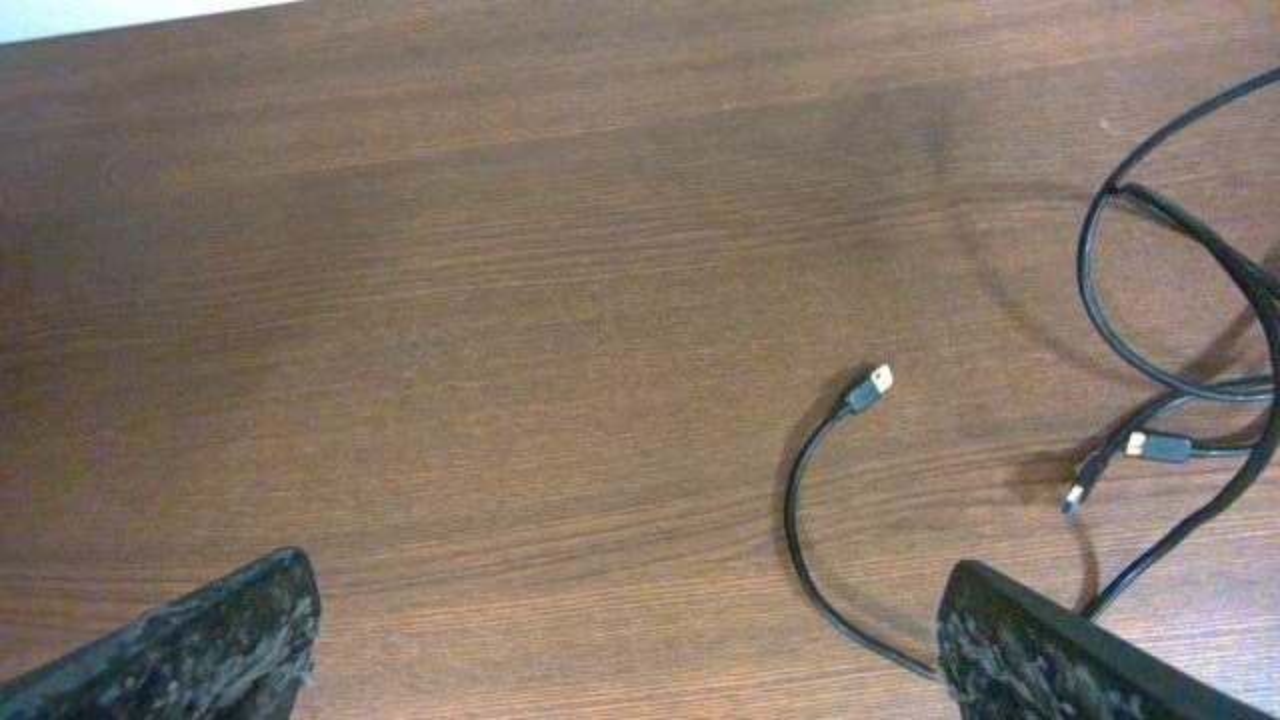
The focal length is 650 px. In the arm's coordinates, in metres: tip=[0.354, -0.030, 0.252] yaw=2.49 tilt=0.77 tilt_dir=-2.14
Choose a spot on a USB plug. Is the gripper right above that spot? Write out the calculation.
USB plug: pixel (875, 387)
Going straight down, the gripper lands at: (673, 577)
Error right in the image ≈ 0.112 m
Error up in the image ≈ 0.102 m
Image right, in the arm's axes = (cos(yaw), sin(yaw)) = (cos(2.49), sin(2.49)) = (-0.795, 0.606)
Image up, in the arm's axes = (-sin(yaw), cos(yaw)) = (-0.606, -0.795)
Move = error right · image right + error up · image up = 0.112 · (-0.795, 0.606) + 0.102 · (-0.606, -0.795) = (-0.151, -0.013) m
New position = tip + move = (0.354, -0.030) + (-0.151, -0.013) = (0.203, -0.043) m
Distance to move = √((-0.151)² + (-0.013)²) = 0.152 m
Lined up (within 0.02 m)? 0.152 ≥ 0.02, so no
